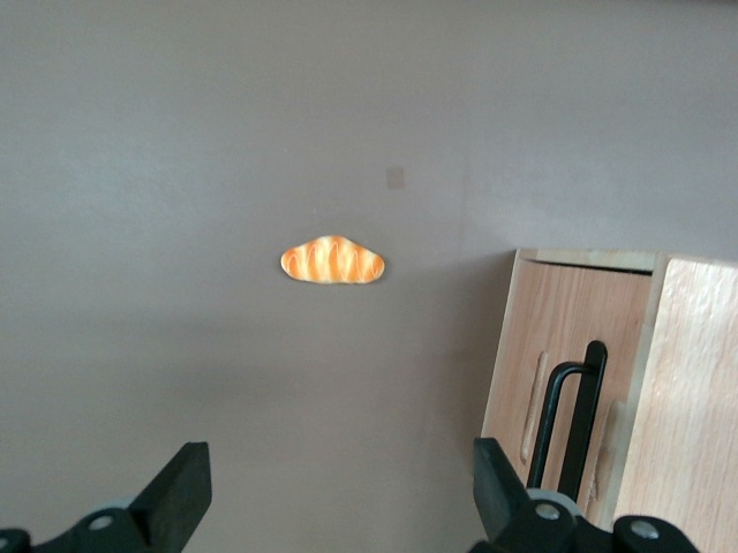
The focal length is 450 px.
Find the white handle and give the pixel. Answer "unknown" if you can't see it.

unknown

camera to the roll distance pls
[m] Digits only. Answer "unknown" if you can't see it.

0.579

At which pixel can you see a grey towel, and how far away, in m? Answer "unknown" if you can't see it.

unknown

Say which is more distant from the camera: the long black handle or point (542, 289). Answer "unknown" if you can't see it.

point (542, 289)

